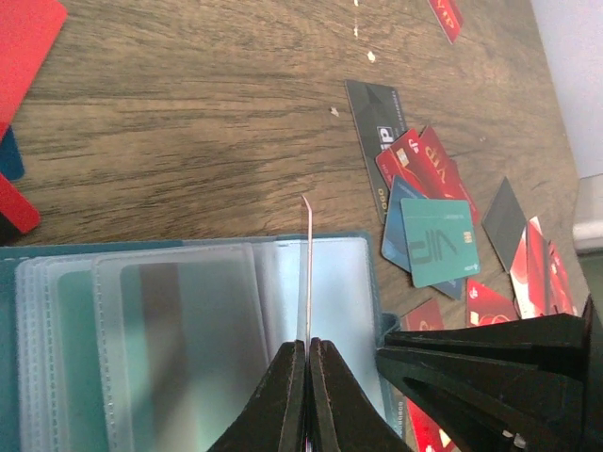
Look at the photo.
Question: Looking at this photo, is pixel (431, 388) farther from the camera than pixel (576, 294)?
Answer: no

Question: What's the camera depth reading for pixel (54, 43)?
Answer: approx. 0.114 meters

Question: depth from camera for pixel (153, 152)
Answer: approx. 0.129 meters

Question: Quick check: how far is pixel (113, 343) from pixel (431, 388)?
Answer: approx. 0.131 meters

Question: how far past pixel (113, 343) is pixel (258, 275), depth-wise
Answer: approx. 0.040 meters

